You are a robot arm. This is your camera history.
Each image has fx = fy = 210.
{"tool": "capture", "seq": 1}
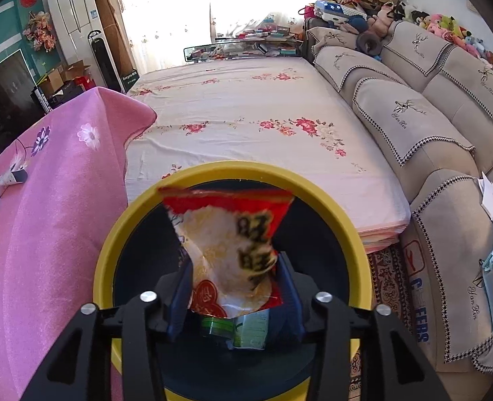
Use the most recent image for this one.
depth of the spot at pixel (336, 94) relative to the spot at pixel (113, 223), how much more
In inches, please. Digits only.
40.6
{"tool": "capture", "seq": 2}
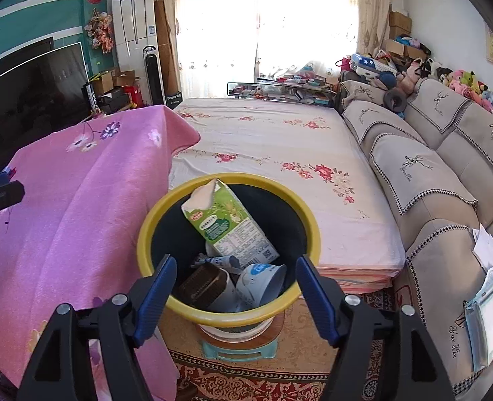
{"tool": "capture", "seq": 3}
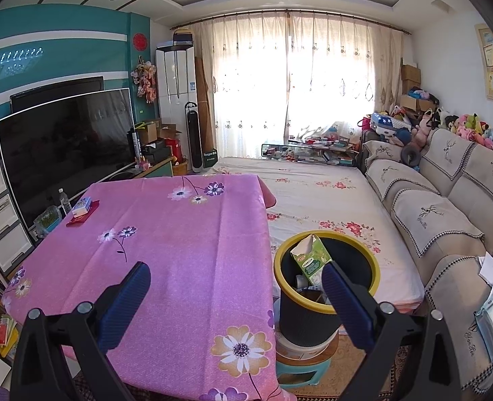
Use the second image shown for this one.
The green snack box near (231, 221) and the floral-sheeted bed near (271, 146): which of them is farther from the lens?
floral-sheeted bed
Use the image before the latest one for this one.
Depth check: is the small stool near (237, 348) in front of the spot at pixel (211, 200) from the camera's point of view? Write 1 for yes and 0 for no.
0
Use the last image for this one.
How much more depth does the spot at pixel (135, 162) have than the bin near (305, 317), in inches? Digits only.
63.5
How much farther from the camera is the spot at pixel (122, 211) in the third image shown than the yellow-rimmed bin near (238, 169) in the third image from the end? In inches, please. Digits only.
11.6
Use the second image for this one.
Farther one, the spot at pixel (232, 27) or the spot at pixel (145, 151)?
spot at pixel (232, 27)
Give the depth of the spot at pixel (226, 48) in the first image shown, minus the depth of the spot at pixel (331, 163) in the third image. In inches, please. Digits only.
-24.2
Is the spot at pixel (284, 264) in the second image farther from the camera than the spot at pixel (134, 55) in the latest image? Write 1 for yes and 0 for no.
0
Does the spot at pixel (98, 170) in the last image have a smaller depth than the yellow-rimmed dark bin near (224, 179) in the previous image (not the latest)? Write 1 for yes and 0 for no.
0
